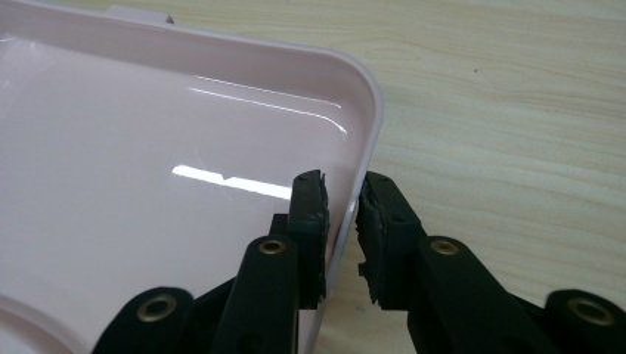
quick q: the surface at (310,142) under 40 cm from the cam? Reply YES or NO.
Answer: YES
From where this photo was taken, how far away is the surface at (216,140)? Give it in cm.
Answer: 16.6 cm
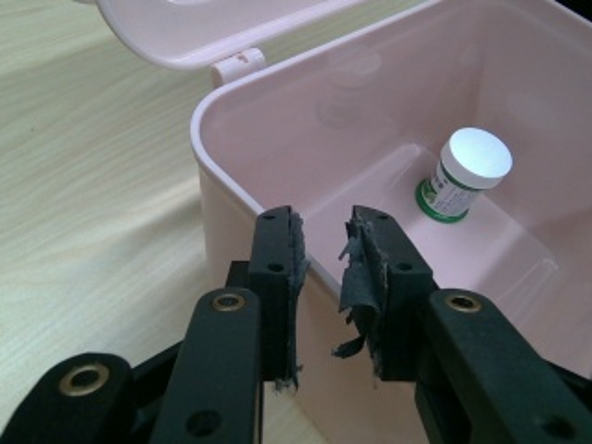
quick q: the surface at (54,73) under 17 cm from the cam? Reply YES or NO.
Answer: NO
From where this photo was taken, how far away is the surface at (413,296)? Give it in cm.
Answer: 7.8 cm
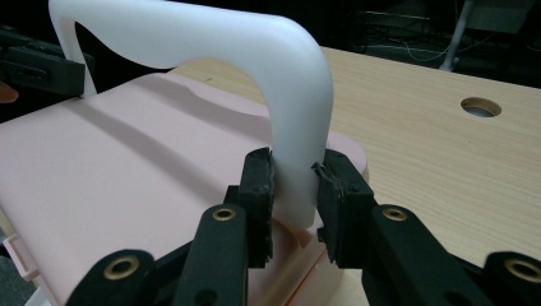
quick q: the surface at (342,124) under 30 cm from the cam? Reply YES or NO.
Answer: NO
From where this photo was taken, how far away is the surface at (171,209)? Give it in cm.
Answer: 11.7 cm
